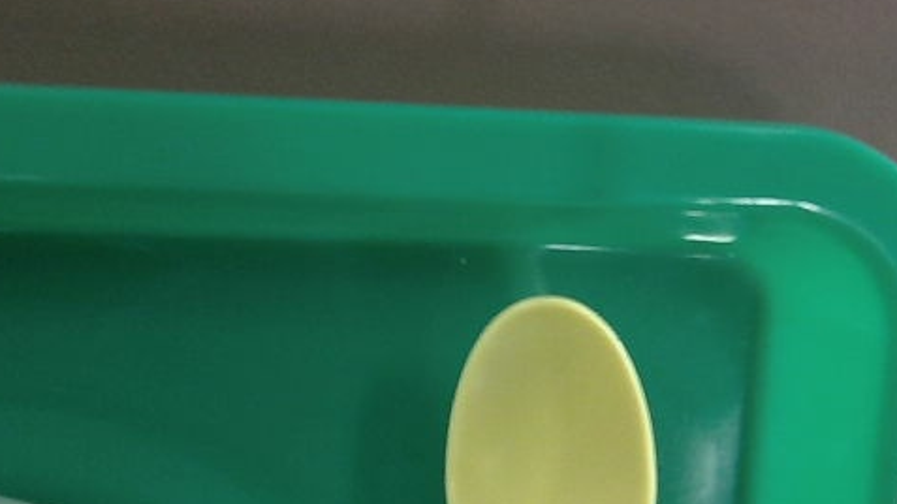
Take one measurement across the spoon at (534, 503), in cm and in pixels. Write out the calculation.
Physical size: about 3.4 cm
Edges: (448, 503), (653, 503)
Size in pixels = 653 - 448 = 205 px
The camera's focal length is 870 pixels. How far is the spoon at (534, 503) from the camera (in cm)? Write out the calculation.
Depth = focal length * physical size / size in pixels = 870 * 3.4 / 205 = 14.4 cm
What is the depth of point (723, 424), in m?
0.178
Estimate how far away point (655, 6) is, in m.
0.174
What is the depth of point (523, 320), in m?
0.151
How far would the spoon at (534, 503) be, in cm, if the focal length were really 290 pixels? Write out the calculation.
Depth = focal length * physical size / size in pixels = 290 * 3.4 / 205 = 4.8 cm
